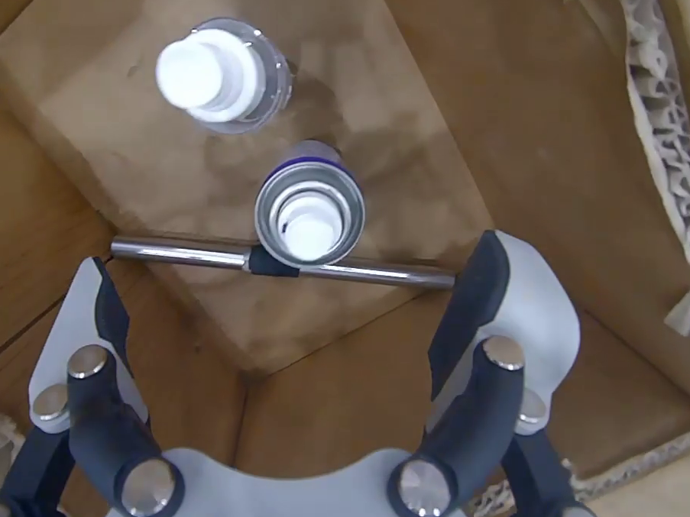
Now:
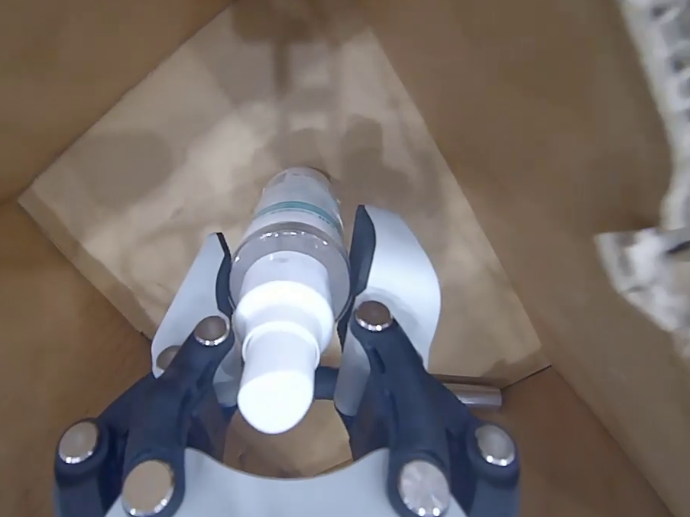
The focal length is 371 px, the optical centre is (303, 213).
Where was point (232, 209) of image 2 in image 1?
hidden
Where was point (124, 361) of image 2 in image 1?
[79, 228]
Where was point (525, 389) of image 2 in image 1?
hidden
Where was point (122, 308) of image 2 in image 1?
[79, 180]
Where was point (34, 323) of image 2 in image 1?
out of view
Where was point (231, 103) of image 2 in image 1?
out of view
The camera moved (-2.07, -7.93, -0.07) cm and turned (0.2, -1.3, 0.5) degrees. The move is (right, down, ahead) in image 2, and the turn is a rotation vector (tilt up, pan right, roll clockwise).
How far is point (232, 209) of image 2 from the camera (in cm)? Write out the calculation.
Same point in image 1: hidden, so can't triangulate
Depth by eye ≈ 21.0 cm
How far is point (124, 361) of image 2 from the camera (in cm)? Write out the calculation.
Same point in image 1: (79, 228)
Lens distortion: small
With the camera's turn undone = (79, 228) rotated by (-0.2, 1.3, -0.5) degrees = (90, 231)
Parallax in y = 231 - 361 = -130 px
Pixels from centre = 231 - 213 = 18 px
Depth = (focal length · move down - pixels from centre · move ahead) / parallax = (371 · (-7.93) - 18 · (-0.07)) / (-130) = (-2942.03 - (-1.26)) / (-130) = -2940.77 / (-130) = 22.6 cm
